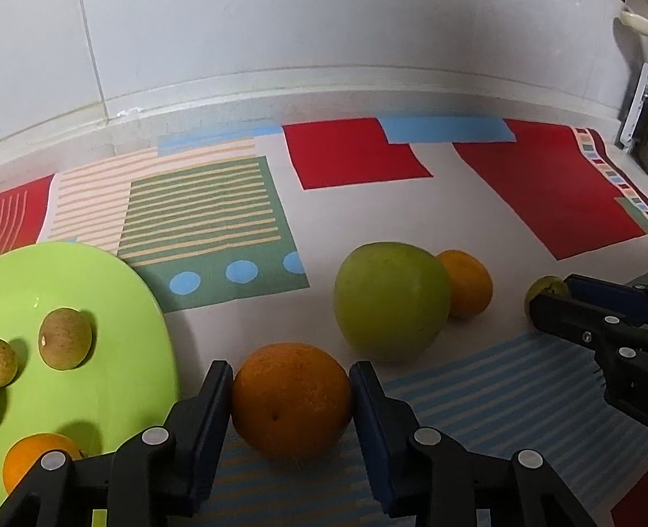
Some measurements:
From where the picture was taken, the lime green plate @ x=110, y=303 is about 146 mm away.
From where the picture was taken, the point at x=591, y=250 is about 221 mm away.
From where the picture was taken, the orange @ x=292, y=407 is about 100 mm away.
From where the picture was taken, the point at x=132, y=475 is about 56 mm away.
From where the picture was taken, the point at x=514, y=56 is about 314 mm away.
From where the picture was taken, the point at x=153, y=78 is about 243 mm away.
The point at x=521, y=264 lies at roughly 205 mm from the camera.
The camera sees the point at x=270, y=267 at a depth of 190 mm.
